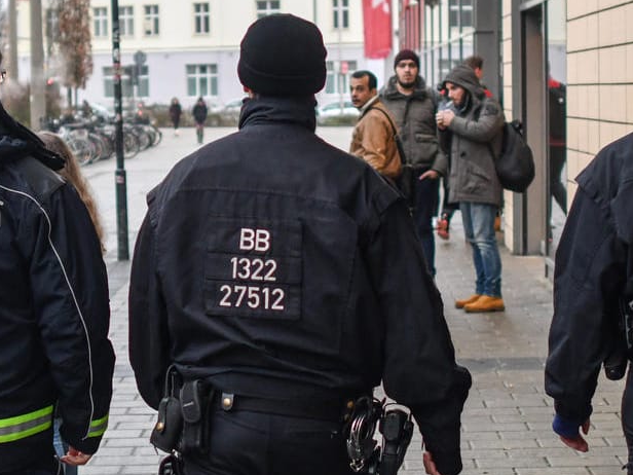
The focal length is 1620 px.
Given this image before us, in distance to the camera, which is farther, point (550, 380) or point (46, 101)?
point (46, 101)

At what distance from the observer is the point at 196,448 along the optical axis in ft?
11.6

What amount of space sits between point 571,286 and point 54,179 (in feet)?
4.16

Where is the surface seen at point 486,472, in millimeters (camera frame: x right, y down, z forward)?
(755, 1043, 7152)

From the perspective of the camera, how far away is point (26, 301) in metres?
3.81

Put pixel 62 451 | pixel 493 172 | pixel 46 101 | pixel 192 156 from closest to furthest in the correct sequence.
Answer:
pixel 192 156 → pixel 62 451 → pixel 493 172 → pixel 46 101

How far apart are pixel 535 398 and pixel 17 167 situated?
5.36 meters

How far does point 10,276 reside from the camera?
3754 mm

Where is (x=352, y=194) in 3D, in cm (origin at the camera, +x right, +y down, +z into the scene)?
(8, -9, 362)

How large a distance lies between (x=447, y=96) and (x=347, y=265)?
8.64m

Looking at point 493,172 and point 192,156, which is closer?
point 192,156

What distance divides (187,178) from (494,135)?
8.17 metres

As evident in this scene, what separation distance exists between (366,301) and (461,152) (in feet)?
27.0

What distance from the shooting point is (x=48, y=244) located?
3747mm

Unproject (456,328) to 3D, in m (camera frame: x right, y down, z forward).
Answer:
(0.98, 0.63, 11.24)

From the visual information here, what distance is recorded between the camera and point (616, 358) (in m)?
3.96

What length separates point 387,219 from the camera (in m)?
3.64

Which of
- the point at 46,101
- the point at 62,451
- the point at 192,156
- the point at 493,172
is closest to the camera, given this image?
the point at 192,156

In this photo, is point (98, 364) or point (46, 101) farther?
point (46, 101)

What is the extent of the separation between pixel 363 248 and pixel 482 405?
5.08 meters

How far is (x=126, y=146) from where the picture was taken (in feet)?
146

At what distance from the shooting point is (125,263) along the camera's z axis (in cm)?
1597

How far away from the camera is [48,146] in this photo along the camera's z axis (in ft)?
15.7
